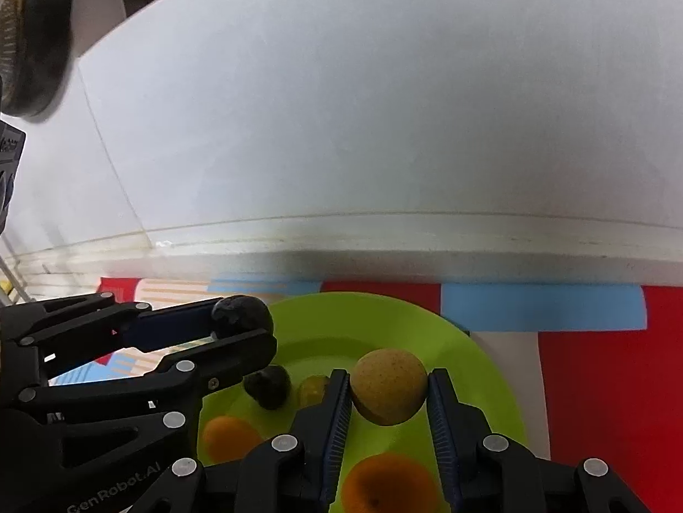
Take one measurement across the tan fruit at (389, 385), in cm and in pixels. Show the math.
Actual size ≈ 2.6 cm
Endpoints: (389, 348), (389, 426)
Apparent size = 426 - 348 = 78 px
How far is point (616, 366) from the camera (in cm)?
18.0
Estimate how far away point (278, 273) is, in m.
0.25
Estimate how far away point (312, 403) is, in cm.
16.7
